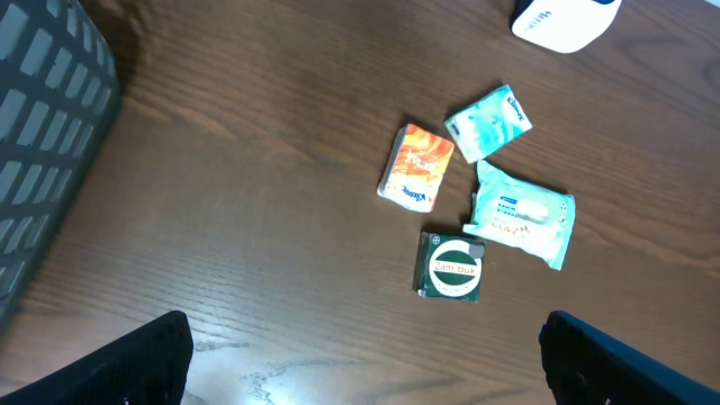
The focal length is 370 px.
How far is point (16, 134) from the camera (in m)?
0.199
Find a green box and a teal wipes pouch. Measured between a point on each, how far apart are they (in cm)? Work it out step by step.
Green box: at (451, 254), depth ≈ 35.9 cm
Teal wipes pouch: at (523, 214), depth ≈ 36.9 cm
Gap across the image ≈ 8.5 cm
Depth gap = 36.9 - 35.9 = 1.0 cm
Straight-line distance = √(gap across the image² + depth gap²) = √(8.5² + 1.0²) = 8.6 cm
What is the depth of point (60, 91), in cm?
22.1
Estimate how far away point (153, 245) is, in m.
0.324
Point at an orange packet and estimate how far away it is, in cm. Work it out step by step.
Pixel: (408, 187)
Opposite edges: (402, 205), (429, 132)
Size in pixels = √((429 - 402)² + (205 - 132)²) = 78 px
Physical size ≈ 7.5 cm
Depth = focal length · physical size / size in pixels = 370 · 7.5 / 78 = 35.6 cm
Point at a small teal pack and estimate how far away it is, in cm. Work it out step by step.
Pixel: (491, 123)
Opposite edges: (457, 143), (520, 105)
Size in pixels = √((520 - 457)² + (143 - 105)²) = 74 px
Physical size ≈ 7.6 cm
Depth = focal length · physical size / size in pixels = 370 · 7.6 / 74 = 38.0 cm
